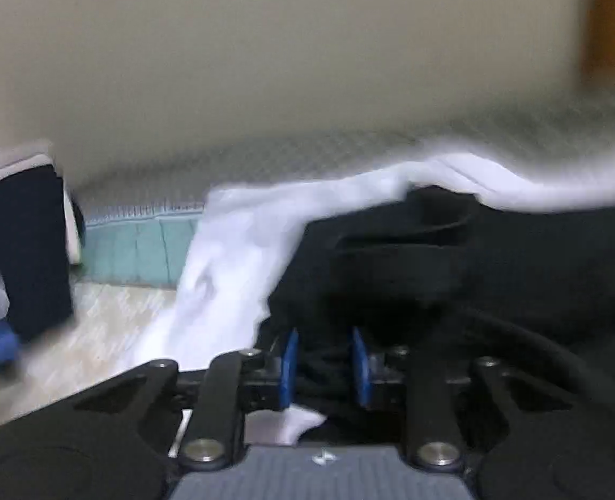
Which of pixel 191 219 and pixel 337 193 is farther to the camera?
pixel 191 219

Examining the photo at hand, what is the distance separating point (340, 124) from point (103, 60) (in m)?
0.256

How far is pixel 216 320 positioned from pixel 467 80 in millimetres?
232

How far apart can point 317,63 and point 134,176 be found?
0.256 m

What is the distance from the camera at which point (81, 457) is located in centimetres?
5.1

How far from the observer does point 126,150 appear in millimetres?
425

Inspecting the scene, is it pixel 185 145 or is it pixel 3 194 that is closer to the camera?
pixel 3 194

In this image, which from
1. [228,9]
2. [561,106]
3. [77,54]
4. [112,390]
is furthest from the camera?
[77,54]

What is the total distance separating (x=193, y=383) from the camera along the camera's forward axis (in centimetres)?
8.2

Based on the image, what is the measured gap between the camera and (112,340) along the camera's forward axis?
0.779 feet

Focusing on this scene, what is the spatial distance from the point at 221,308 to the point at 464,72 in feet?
0.741

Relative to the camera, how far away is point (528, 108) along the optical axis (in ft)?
0.729

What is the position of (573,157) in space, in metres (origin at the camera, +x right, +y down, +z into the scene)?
(0.150, -0.052, 0.183)

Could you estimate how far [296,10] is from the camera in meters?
0.249

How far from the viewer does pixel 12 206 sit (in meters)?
0.285

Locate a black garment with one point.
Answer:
[516,282]

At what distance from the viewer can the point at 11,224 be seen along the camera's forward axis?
0.281 m

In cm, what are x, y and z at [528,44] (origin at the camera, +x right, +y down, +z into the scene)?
(14.7, -13.7, 20.8)
